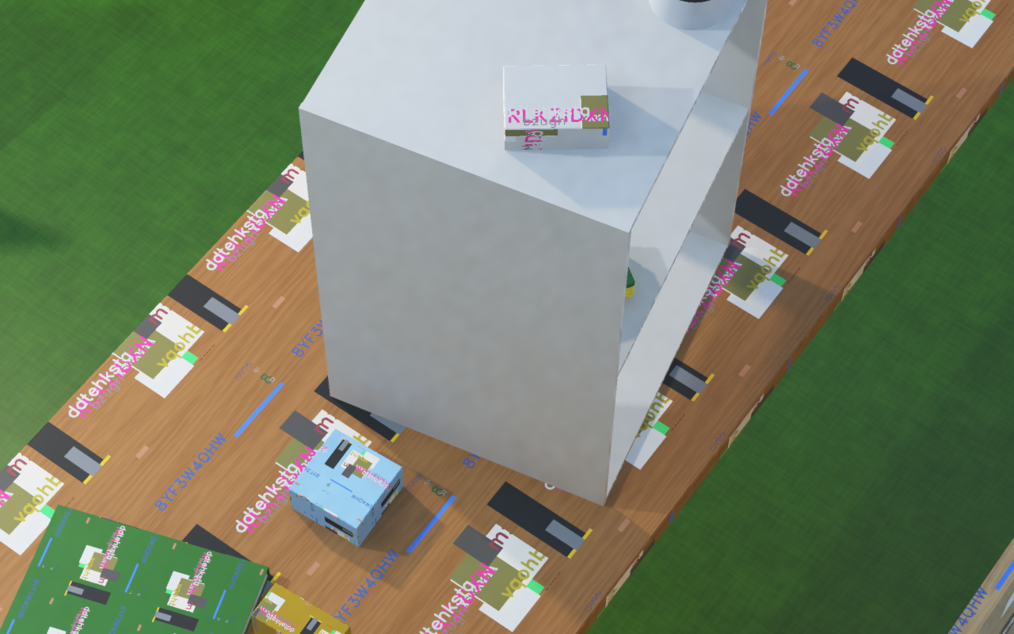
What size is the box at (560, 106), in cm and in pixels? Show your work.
True span ~ 9.0 cm
Edge pixels: (504, 108), (608, 106)
Span in the image = sqrt((608 - 504)**2 + (108 - 106)**2) = 104 px
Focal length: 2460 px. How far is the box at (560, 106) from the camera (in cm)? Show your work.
Distance from the camera = focal length * true span / span in the image = 2460 * 9.0 / 104 = 212.9 cm
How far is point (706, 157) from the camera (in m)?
2.460
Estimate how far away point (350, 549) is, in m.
2.523
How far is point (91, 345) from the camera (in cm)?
365.1
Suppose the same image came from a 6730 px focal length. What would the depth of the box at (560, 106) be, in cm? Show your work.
Distance from the camera = focal length * true span / span in the image = 6730 * 9.0 / 104 = 582.4 cm
